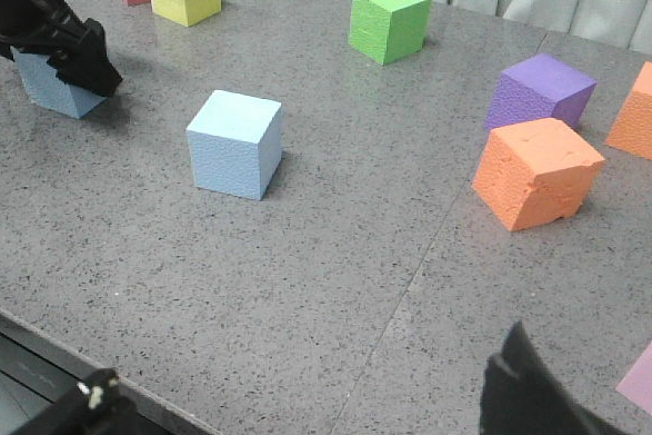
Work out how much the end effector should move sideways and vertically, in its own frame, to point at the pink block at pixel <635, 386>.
20.5 centimeters to the right and 12.3 centimeters down.
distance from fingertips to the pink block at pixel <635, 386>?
30.6 centimeters.
